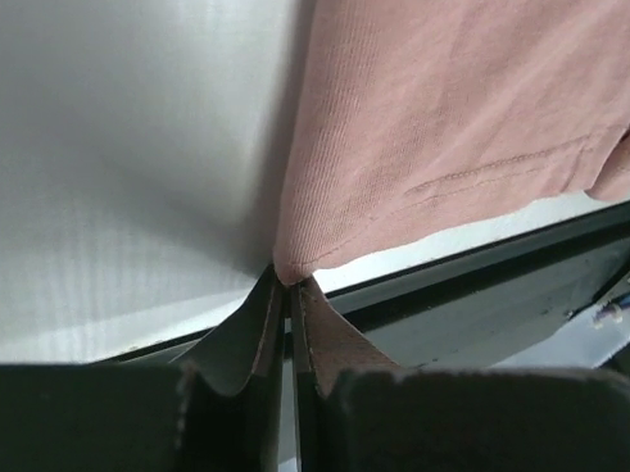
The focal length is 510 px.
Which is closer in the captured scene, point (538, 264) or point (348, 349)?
point (348, 349)

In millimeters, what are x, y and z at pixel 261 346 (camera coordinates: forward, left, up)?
(85, 10, -19)

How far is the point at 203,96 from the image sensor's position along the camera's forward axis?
0.301 ft

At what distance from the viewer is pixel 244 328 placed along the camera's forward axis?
0.306ft

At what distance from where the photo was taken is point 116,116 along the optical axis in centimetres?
8.5

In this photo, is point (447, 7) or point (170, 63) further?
point (447, 7)

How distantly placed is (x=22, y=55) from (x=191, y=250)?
0.06 meters

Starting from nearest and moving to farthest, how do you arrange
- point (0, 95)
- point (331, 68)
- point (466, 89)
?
point (0, 95) → point (331, 68) → point (466, 89)

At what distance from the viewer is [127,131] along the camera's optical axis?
8.9cm

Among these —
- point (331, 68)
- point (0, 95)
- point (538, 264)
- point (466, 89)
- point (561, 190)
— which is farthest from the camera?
point (538, 264)

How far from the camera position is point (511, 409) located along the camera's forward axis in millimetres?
32

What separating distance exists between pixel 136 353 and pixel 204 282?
31mm

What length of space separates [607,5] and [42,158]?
15.0 centimetres

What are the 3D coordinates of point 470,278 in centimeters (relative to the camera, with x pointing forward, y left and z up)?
(22.5, -6.7, -1.9)

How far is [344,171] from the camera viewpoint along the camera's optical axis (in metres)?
0.12

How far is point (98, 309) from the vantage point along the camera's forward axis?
0.12 meters

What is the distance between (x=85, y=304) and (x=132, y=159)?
3.9cm

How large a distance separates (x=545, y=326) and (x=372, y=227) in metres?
0.23

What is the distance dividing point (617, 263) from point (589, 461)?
323 millimetres

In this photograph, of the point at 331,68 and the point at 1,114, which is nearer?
the point at 1,114

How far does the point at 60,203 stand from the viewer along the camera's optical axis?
89mm

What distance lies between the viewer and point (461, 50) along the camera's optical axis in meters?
0.12

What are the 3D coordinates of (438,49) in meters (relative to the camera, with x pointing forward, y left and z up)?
(0.116, -0.028, 0.044)
